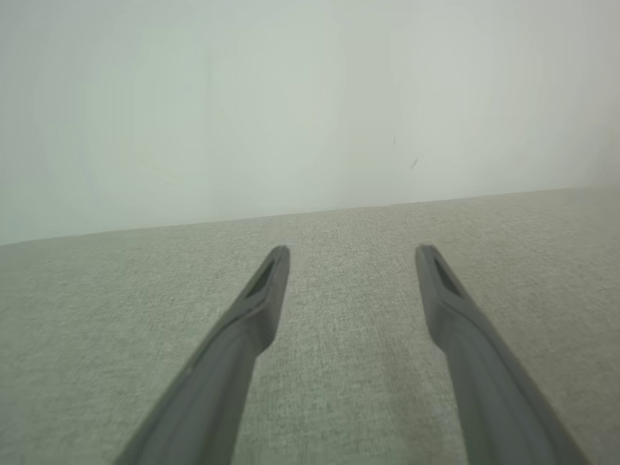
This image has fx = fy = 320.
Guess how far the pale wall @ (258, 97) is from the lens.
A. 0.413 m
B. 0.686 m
A
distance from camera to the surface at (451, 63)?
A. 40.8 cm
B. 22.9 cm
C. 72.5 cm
A
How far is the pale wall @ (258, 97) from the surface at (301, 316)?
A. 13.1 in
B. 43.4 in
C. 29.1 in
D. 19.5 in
A
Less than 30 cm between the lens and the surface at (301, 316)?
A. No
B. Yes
B
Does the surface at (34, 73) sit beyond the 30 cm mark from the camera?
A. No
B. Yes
B
